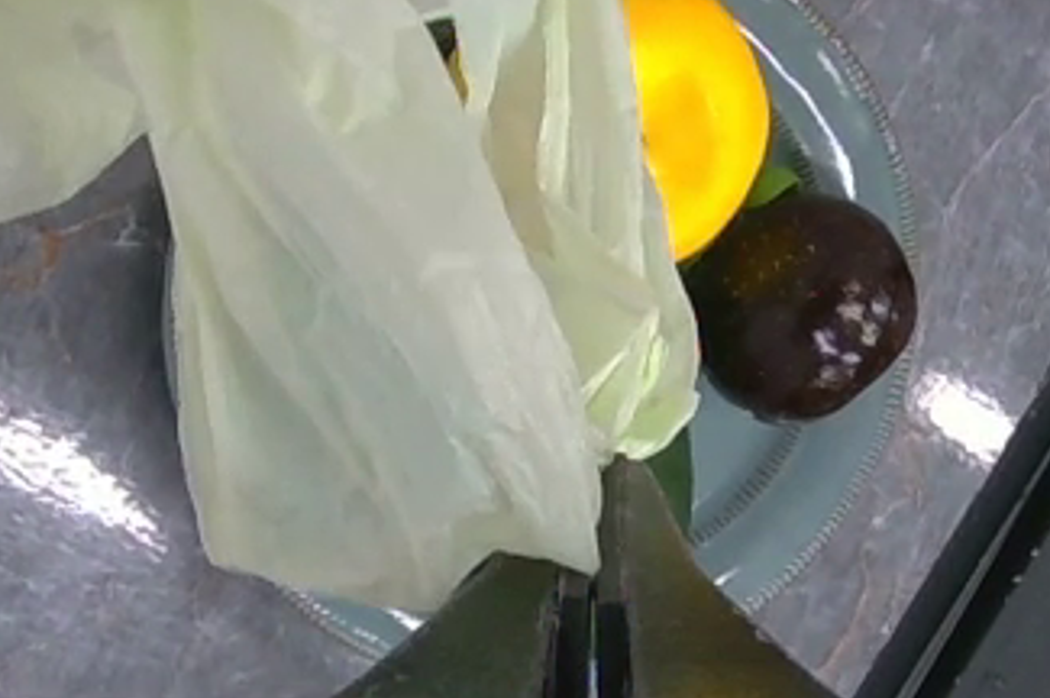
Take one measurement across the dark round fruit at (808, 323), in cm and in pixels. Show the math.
True span ≈ 5.7 cm
Opposite edges: (766, 207), (839, 407)
Span in the image = √((839 − 766)² + (407 − 207)²) = 213 px
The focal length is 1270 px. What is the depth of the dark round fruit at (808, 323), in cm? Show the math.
Distance = focal length × true span / span in the image = 1270 × 5.7 / 213 = 34.0 cm
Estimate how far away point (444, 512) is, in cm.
10.2
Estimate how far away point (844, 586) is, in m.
0.43
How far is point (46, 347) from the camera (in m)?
0.32
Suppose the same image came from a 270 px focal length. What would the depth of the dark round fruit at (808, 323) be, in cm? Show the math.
Distance = focal length × true span / span in the image = 270 × 5.7 / 213 = 7.2 cm
